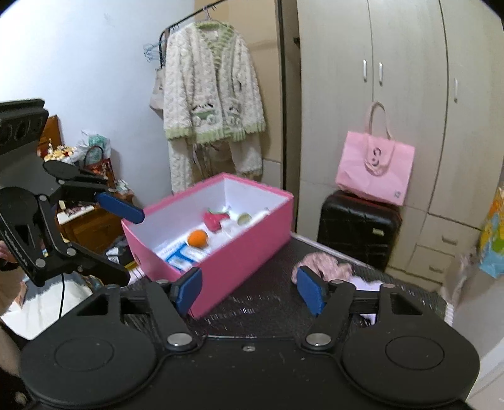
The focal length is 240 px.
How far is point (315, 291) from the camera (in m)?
0.099
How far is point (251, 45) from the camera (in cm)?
111.0
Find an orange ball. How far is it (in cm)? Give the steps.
Pixel: (197, 238)
Endpoints: (188, 236), (208, 240)
Span in pixels = √((208 - 188)² + (240 - 236)²) = 20 px
Physical span ≈ 4.4 cm
Distance from the camera = focal length × physical span / span in pixels = 240 × 4.4 / 20 = 52.8 cm
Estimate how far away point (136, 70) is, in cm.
121.1
